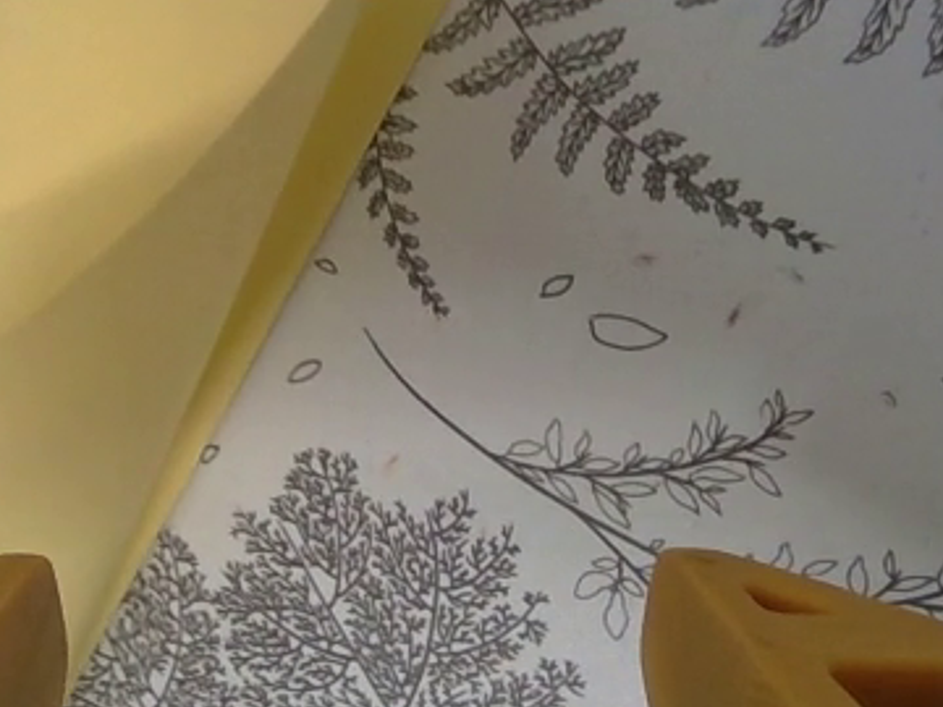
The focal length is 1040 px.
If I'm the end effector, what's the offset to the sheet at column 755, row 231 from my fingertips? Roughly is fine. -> Right 4 centimetres, up 2 centimetres, forward 3 centimetres
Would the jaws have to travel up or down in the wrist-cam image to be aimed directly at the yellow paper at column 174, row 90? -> Up
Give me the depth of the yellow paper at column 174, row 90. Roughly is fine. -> 14 centimetres
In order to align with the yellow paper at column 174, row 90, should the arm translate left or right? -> Left
